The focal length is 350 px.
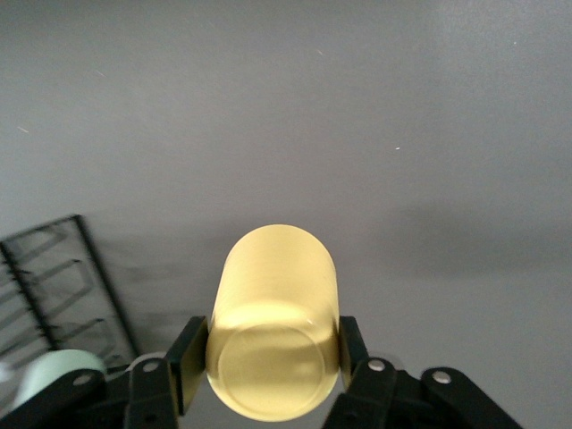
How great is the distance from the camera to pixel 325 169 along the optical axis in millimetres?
375

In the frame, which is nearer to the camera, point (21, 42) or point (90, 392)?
point (90, 392)

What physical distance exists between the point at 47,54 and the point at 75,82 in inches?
1.66

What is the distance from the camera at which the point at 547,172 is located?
1.116 ft

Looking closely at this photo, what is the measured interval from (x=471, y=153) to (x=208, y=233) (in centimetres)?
30.2

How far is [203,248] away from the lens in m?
0.425

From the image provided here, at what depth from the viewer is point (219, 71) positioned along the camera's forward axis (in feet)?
1.196

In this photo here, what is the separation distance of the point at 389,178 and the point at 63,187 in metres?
0.398

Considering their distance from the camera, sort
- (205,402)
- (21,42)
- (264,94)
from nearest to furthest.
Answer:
(264,94) < (21,42) < (205,402)

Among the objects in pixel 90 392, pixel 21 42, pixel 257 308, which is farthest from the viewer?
pixel 21 42

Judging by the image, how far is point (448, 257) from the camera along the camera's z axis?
0.380 m

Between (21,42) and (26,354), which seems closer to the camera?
(21,42)

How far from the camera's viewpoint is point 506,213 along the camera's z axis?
35.7cm

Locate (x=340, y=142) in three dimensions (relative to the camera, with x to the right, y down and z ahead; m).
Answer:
(0.054, -0.077, 0.365)

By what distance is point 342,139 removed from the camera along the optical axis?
363mm

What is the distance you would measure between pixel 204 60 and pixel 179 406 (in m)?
0.340

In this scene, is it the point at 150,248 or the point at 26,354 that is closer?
the point at 150,248

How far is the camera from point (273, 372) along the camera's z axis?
0.461ft

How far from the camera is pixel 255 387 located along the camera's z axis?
14.2 centimetres

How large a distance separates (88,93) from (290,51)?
0.785 feet

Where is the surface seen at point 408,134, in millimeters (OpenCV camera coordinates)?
(123, -83, 352)

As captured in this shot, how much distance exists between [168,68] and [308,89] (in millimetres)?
155

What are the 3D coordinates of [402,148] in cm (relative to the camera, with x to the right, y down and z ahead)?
(11.8, -6.9, 35.6)
